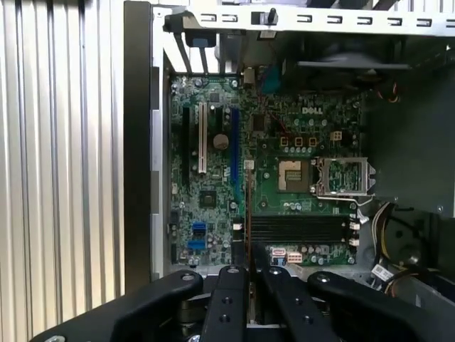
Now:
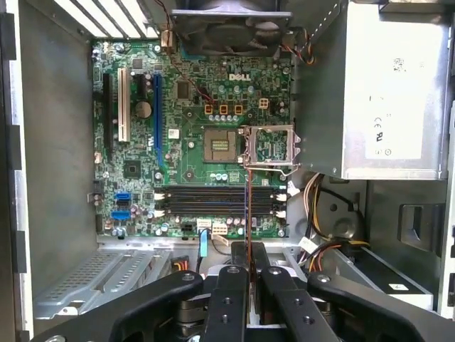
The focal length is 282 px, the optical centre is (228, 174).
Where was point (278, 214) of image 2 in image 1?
[351, 242]
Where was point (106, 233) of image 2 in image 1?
[181, 262]
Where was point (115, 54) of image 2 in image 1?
[193, 88]
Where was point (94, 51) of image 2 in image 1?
[173, 86]
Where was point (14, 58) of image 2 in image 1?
[157, 108]
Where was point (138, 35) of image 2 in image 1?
[218, 71]
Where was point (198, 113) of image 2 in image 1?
[272, 145]
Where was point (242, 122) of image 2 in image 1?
[314, 153]
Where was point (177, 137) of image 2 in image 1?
[252, 167]
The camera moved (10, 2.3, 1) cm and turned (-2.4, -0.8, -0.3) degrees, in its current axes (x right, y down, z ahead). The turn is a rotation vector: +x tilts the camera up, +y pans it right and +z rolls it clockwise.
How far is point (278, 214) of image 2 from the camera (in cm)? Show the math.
In image 1: (351, 242)
Lens distortion: small
Without the rotation = (351, 242) rotated by (2.4, 0.8, 0.3) degrees = (354, 231)
Disparity in x = 354 - 278 = 76 px
Pixels from centre = 354 - 228 = 126 px
Depth = (focal length * move right - pixels from centre * move ahead) / disparity = (282 * 10 - 126 * 1) / 76 = (2820 - 126) / 76 = 2694 / 76 = 35.4 cm
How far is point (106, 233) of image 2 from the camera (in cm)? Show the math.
In image 1: (181, 262)
Lens distortion: small
Without the rotation = (181, 262) rotated by (2.4, 0.8, 0.3) degrees = (185, 249)
Disparity in x = 185 - 106 = 79 px
Pixels from centre = 185 - 228 = -43 px
Depth = (focal length * move right - pixels from centre * move ahead) / disparity = (282 * 10 - (-43) * 1) / 79 = (2820 - (-43)) / 79 = 2863 / 79 = 36.2 cm
